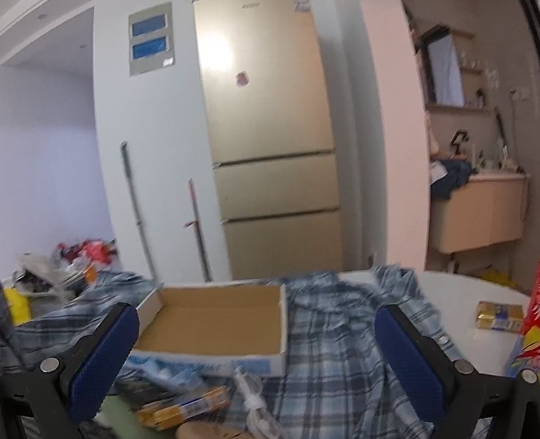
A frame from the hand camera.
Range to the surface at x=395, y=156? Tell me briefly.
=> 4.0ft or so.
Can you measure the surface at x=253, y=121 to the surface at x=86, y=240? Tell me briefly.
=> I get 9.7ft.
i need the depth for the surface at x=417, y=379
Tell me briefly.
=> It's roughly 0.2ft from the lens.
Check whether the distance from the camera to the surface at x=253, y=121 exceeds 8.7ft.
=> nope
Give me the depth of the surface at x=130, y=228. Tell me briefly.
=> Approximately 5.9ft.
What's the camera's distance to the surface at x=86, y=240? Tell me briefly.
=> Somewhere near 9.7ft.
